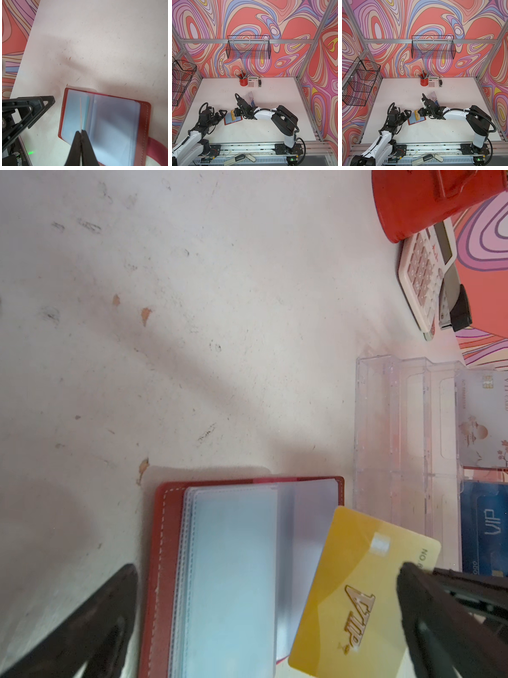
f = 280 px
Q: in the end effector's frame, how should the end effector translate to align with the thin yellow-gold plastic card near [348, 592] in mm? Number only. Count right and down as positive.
45, 62
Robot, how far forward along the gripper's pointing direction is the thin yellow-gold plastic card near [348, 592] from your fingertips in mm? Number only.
38
